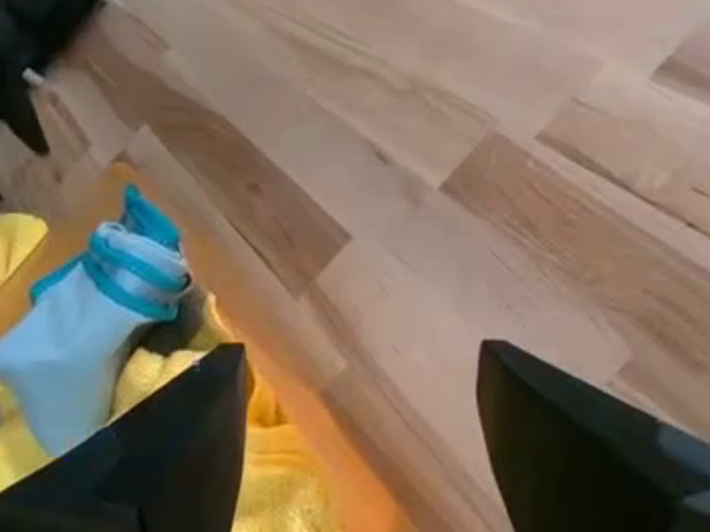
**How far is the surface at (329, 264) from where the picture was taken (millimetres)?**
The camera's distance to the surface at (329, 264) comes out to 338 millimetres.

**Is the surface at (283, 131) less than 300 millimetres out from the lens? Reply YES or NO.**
NO

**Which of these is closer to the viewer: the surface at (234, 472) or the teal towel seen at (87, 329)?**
Of the surface at (234, 472) and the teal towel seen at (87, 329), the lower depth value goes to the surface at (234, 472).

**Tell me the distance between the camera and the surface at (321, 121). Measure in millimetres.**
Along the camera's viewing axis, the surface at (321, 121) is 388 millimetres out.

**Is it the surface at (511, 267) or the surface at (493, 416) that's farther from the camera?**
Measured from the camera, the farther of the surface at (511, 267) and the surface at (493, 416) is the surface at (511, 267).

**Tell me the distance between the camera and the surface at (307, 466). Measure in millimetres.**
The camera is separated from the surface at (307, 466) by 242 millimetres.

